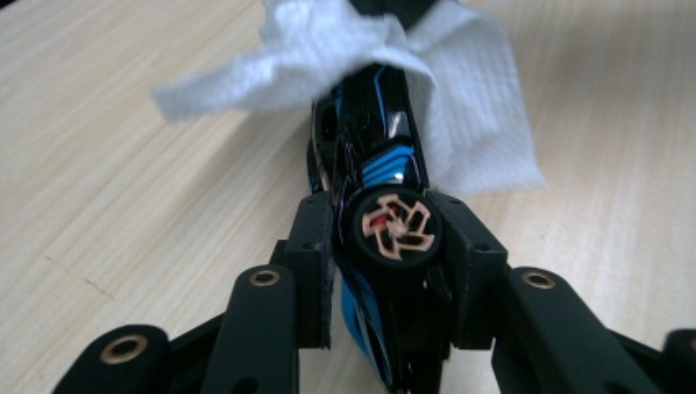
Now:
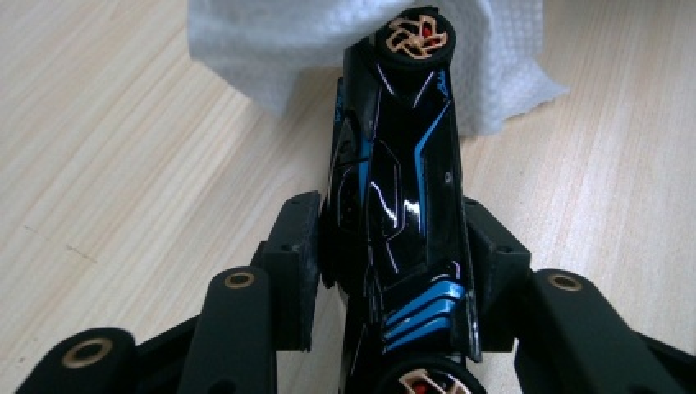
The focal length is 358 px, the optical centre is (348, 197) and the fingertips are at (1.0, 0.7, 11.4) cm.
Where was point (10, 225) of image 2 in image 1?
[32, 255]
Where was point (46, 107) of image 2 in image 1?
[81, 142]
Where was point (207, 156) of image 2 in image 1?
[234, 200]
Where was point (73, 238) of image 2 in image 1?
[92, 272]
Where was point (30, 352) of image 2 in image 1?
[32, 390]
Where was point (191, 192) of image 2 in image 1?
[215, 234]
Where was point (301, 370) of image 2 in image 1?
out of view
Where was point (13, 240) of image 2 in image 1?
[33, 270]
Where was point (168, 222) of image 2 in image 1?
[190, 262]
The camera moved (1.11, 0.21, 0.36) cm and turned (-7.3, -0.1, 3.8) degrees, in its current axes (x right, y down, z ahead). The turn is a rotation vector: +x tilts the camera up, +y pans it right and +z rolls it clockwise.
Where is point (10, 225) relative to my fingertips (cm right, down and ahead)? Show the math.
Same point in image 1: (32, 255)
Lens distortion: small
With the camera's turn undone = (32, 255) rotated by (7.3, 0.1, -3.8) degrees = (41, 229)
Shift in x = 41 − 10 = 31 px
Pixels from centre = 41 − 348 = -307 px
Depth = (focal length × move right − pixels from centre × move ahead) ÷ shift = (358 × 1.11 − (-307) × 0.36) ÷ 31 = (397.38 − (-110.52)) ÷ 31 = 507.9 ÷ 31 = 16.4 cm
Right of the camera = (x − centre x) × depth ÷ focal length = (10 − 348) × 16.4 ÷ 358 = -15.5 cm
Down from the camera = (y − centre y) × depth ÷ focal length = (225 − 197) × 16.4 ÷ 358 = 1.3 cm
Offset = (right, down, depth) − fingertips = (-15.5, 1.3, 16.4) − (1.0, 0.7, 11.4) = (-16.5, 0.6, 5.0) cm
Between the fingers? no
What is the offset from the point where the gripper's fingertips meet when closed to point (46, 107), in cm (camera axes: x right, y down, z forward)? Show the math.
Same point in image 1: (81, 142)
Lens distortion: small
With the camera's turn undone = (81, 142) rotated by (7.3, 0.1, -3.8) degrees = (71, 113)
Shift in x = 71 − 46 = 25 px
Pixels from centre = 71 − 348 = -277 px
Depth = (focal length × move right − pixels from centre × move ahead) ÷ shift = (358 × 1.11 − (-277) × 0.36) ÷ 25 = (397.38 − (-99.72)) ÷ 25 = 497.1 ÷ 25 = 19.9 cm
Right of the camera ≈ -17.0 cm
Down from the camera ≈ -5.1 cm
Offset = (right, down, depth) − fingertips = (-17.0, -5.1, 19.9) − (1.0, 0.7, 11.4) = (-18.0, -5.8, 8.5) cm
Between the fingers? no
